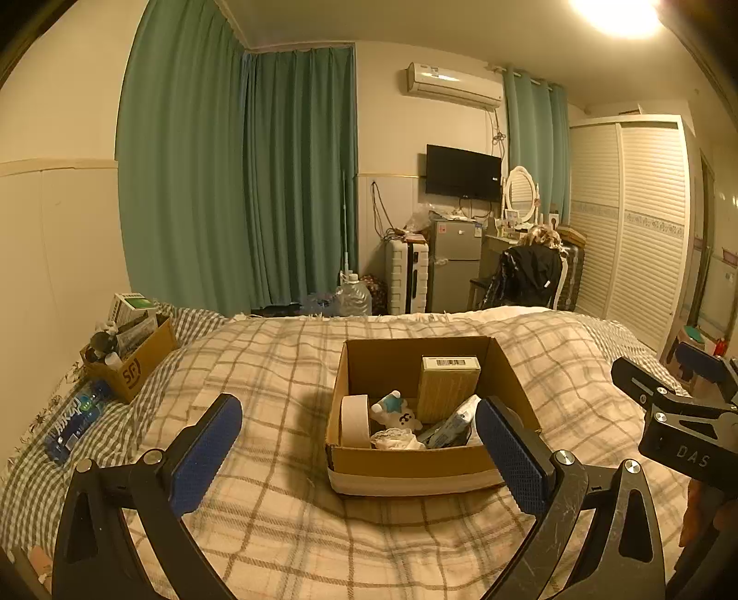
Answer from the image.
Measure the plaid bed @ x=277, y=370 to the spot at pixel x=401, y=165, straight line. (in centimeters) No need to be exact. Answer in JSON.
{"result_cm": 221}
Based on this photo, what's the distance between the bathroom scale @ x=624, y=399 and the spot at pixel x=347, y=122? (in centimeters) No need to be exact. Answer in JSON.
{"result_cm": null}
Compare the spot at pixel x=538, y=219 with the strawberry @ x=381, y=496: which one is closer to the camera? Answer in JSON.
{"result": null}
From the camera's point of view, is the spot at pixel x=428, y=189 more than 140 cm away? Answer in JSON.
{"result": true}
How far back from the lens is the open cardboard box @ x=406, y=460? (in centimeters) No need to be exact. Answer in JSON.
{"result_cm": 23}
What distance separates the spot at pixel x=592, y=274 from the spot at pixel x=565, y=371? (in centimeters) No need to be exact. Answer in JSON.
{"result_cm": 257}
Find a tan carton. Give the pixel, then the depth in centimeters. Answer in JSON.
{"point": [444, 388], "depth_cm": 34}
